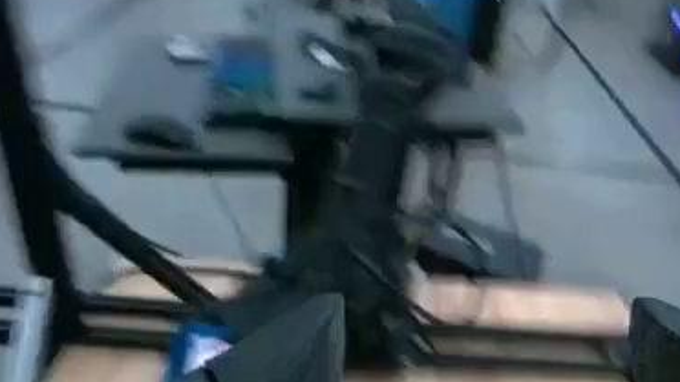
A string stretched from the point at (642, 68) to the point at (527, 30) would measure 1.00 m.
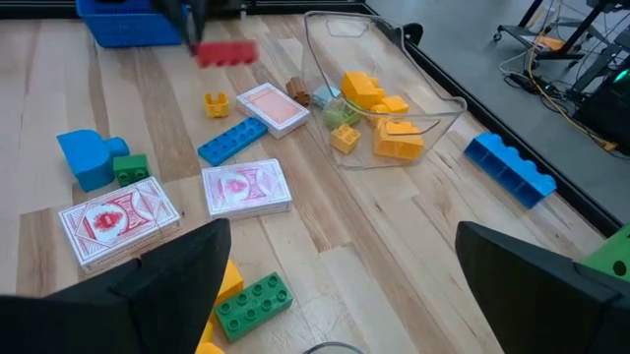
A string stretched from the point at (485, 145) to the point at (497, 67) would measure 2.88 m.
